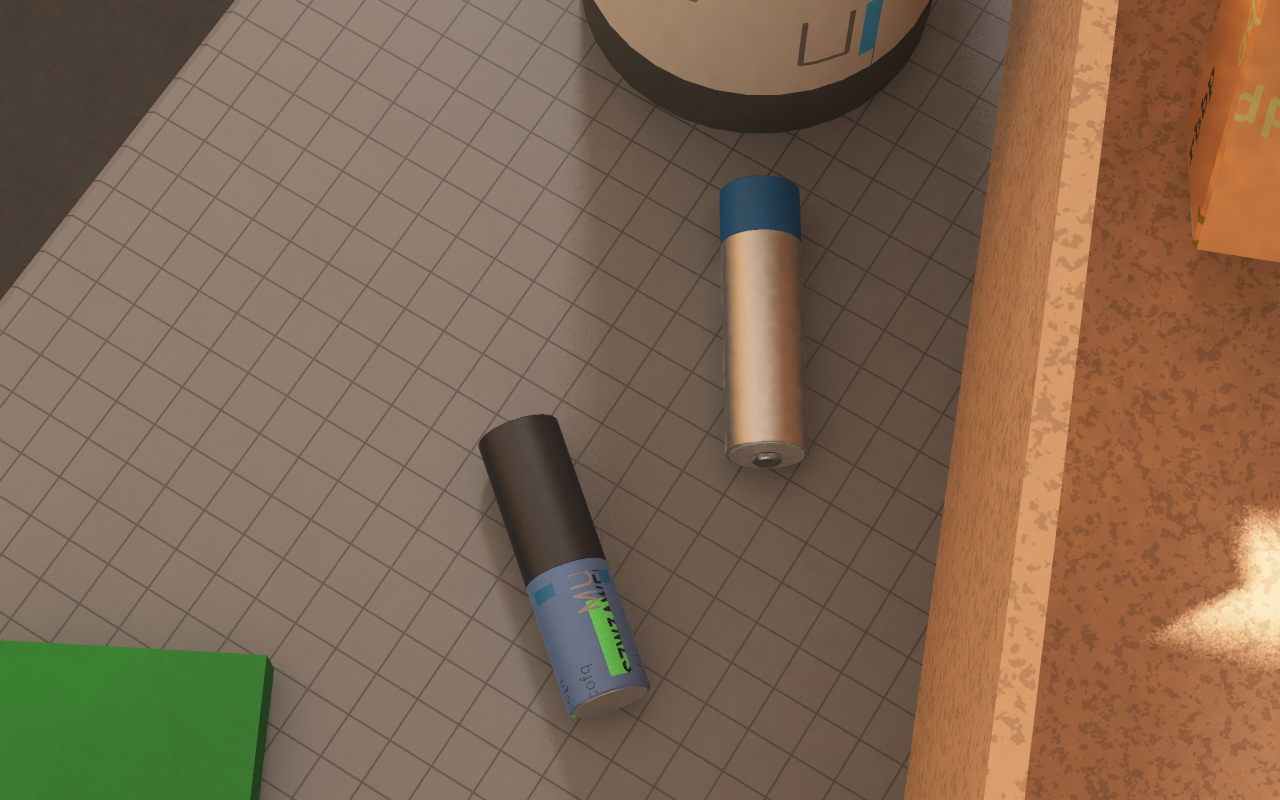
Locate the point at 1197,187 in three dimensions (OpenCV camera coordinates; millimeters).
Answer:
(96, -36, 414)

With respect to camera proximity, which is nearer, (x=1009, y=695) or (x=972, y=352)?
(x=1009, y=695)

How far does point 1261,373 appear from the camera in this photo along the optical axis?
42.2cm

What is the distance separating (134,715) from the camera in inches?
15.51

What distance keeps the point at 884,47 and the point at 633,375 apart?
0.241ft

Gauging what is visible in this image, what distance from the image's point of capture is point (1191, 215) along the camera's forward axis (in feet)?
1.363

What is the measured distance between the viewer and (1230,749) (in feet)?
1.306

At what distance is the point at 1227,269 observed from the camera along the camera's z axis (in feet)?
1.408

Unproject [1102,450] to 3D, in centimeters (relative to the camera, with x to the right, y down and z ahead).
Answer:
(8.0, 0.9, 41.7)

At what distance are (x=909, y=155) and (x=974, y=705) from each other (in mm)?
159

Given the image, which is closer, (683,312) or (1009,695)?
(1009,695)

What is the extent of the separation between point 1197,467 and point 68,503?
7.66 inches

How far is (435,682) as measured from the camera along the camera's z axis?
1.328ft

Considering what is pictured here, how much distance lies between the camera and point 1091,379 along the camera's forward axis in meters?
0.422

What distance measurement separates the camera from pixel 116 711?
0.394 m

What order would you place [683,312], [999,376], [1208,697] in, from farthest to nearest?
[683,312]
[1208,697]
[999,376]

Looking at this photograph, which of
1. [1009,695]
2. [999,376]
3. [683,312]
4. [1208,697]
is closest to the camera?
[1009,695]

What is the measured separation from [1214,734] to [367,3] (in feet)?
0.663

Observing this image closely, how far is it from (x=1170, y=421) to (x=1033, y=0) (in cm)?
7.7

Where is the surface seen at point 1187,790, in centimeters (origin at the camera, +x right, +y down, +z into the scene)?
(9.0, 6.4, 39.6)

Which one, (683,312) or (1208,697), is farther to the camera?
(683,312)

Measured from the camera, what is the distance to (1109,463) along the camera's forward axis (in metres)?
0.416

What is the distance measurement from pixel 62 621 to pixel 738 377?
12.2 cm
